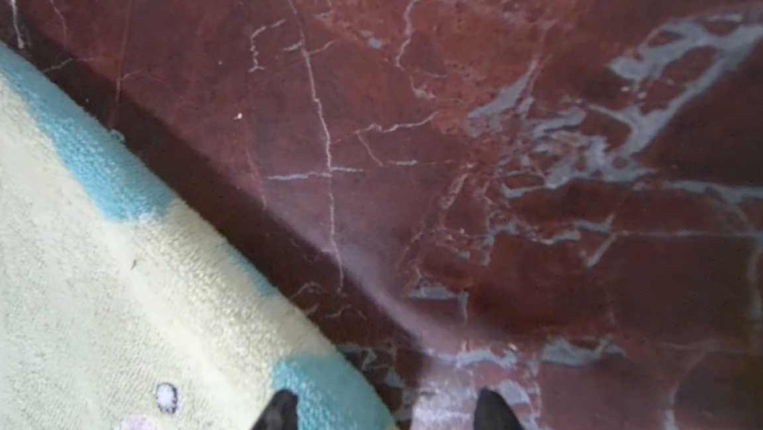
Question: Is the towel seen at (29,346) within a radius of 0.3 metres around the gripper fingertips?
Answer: Yes

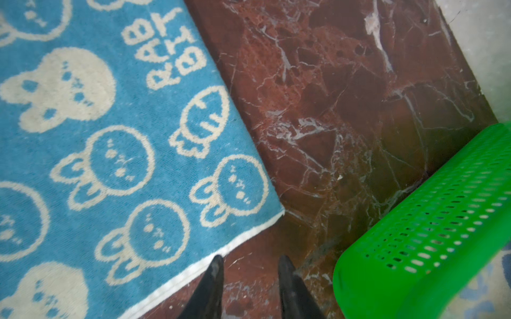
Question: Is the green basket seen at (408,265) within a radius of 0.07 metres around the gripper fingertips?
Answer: No

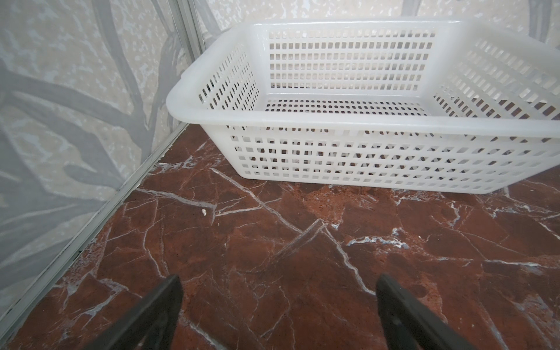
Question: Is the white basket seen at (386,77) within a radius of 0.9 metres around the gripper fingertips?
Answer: Yes

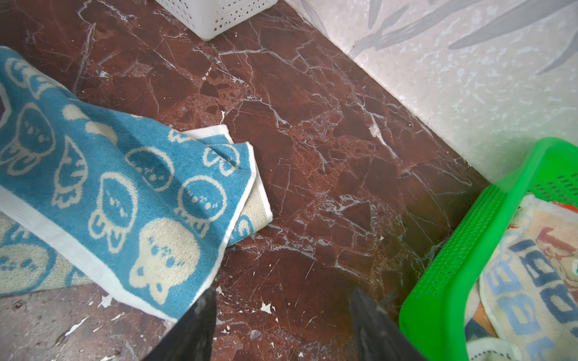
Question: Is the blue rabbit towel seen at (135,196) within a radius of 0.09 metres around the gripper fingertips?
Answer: No

